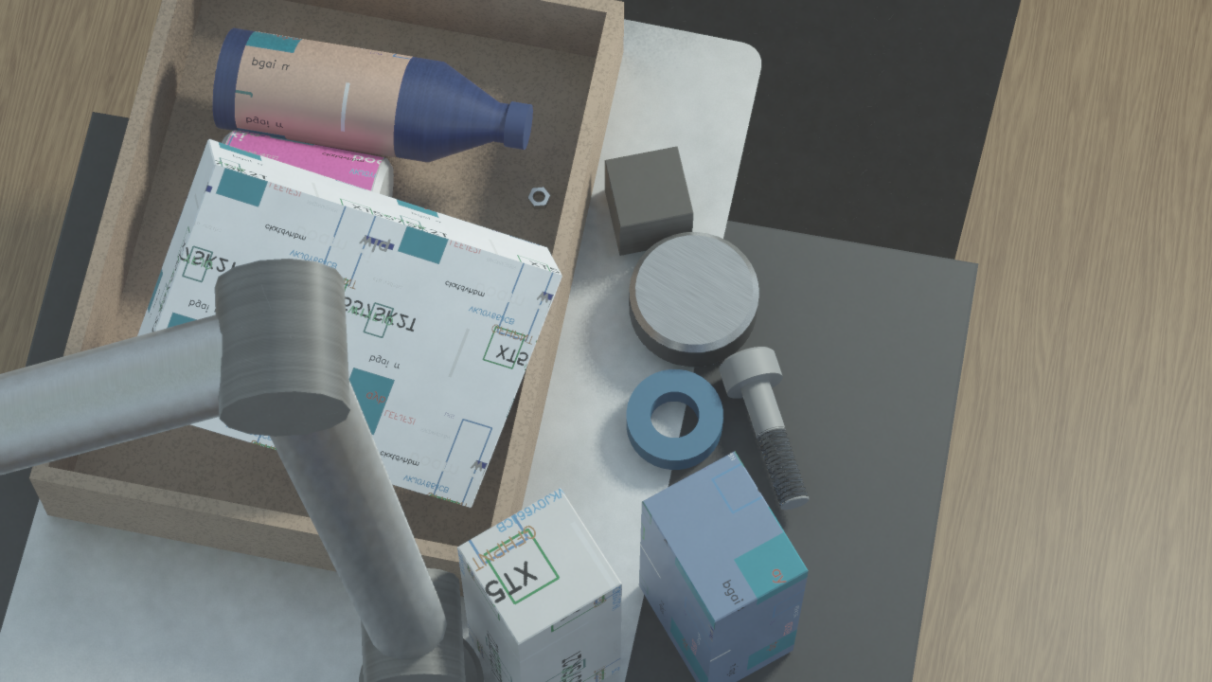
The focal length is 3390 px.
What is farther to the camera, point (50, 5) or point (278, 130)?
point (50, 5)

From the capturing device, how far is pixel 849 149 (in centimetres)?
288.6

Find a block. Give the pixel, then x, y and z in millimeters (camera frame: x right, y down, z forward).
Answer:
[647, 198], at (27, -93, 2221)

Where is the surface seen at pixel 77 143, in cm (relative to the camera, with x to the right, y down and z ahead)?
(-51.4, -19.2, 329.7)

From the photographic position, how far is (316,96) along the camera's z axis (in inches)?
86.70

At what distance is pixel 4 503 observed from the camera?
86.55 inches

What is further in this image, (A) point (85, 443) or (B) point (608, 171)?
(B) point (608, 171)

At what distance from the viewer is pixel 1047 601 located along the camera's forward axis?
123.32 inches

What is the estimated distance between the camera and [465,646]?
2128mm

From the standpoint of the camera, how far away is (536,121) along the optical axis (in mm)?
2291

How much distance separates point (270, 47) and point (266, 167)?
17.5 centimetres

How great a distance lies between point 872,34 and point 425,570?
0.91 meters

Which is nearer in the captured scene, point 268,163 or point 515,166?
point 268,163

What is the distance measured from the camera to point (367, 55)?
221.4cm

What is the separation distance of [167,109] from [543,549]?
47.6 cm

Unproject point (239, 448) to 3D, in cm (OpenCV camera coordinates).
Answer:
(-23.9, 7.0, 220.8)

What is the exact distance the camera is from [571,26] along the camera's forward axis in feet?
7.45

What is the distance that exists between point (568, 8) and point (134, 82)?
3.801 ft
